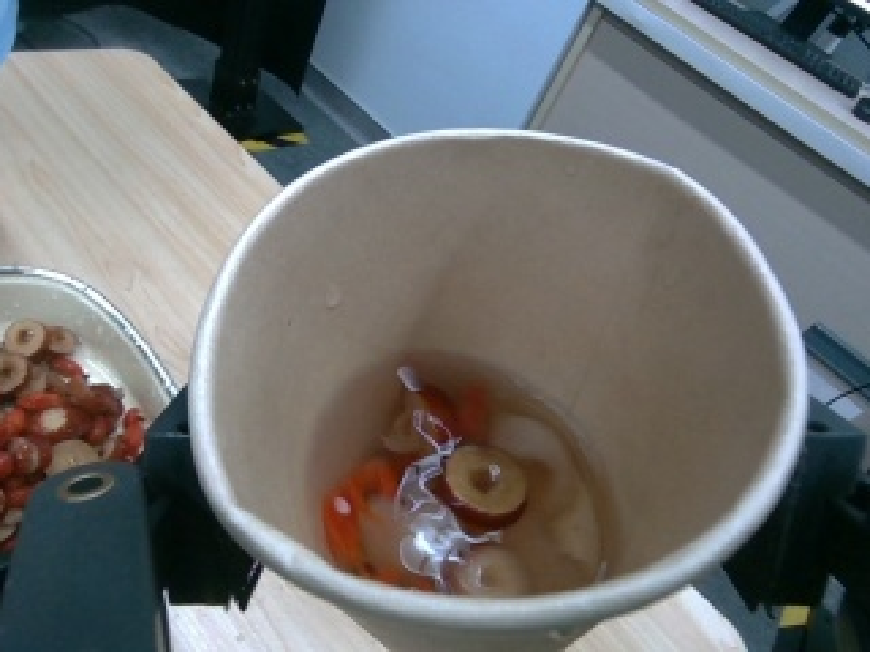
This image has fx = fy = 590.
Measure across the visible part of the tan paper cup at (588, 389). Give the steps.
Real size ≈ 6.9 cm
Edge pixels: (191, 389), (806, 389)
Size in the image = 806 - 191 = 615 px
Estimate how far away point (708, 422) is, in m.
0.083
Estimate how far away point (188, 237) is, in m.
0.481
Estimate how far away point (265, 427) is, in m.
0.086
